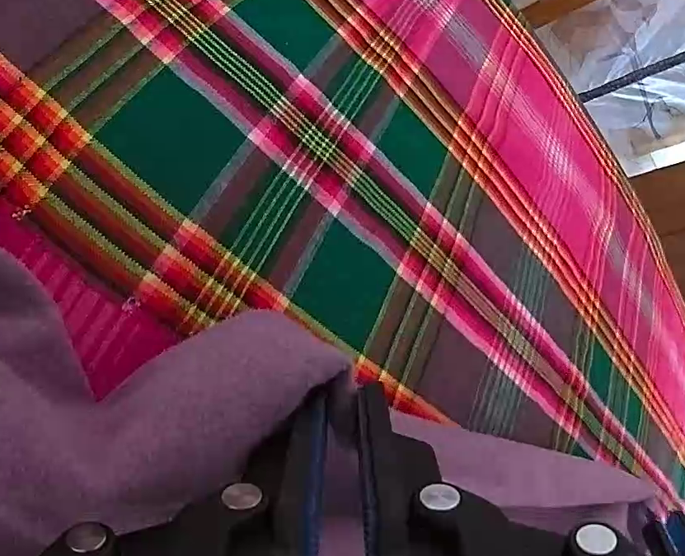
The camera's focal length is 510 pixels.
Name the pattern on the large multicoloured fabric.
plaid
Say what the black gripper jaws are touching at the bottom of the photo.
a mauve-purple cloth
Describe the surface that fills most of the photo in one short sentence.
It is a broad spread of colourful fabric in green, pink, red and yellow.
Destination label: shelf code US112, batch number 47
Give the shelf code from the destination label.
US112
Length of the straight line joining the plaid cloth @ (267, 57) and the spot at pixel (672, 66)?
158.5 centimeters
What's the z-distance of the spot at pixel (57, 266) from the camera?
11.9 centimeters
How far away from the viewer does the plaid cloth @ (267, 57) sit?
17.4 centimeters
